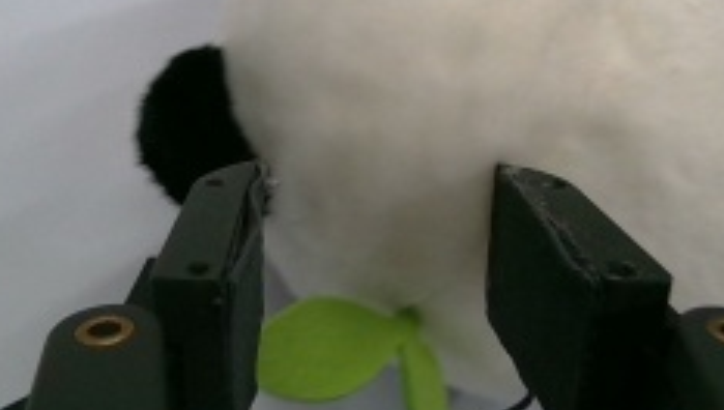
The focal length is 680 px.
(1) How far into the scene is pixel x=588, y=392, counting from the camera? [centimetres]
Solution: roughly 7.8 cm
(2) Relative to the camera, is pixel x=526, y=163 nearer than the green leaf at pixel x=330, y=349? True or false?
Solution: true
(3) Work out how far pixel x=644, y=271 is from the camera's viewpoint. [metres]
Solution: roughly 0.075 m
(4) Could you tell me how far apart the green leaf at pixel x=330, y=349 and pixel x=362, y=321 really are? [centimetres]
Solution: roughly 0.9 cm
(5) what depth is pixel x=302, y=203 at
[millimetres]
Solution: roughly 140 mm
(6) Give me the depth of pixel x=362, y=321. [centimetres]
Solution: roughly 13.8 cm
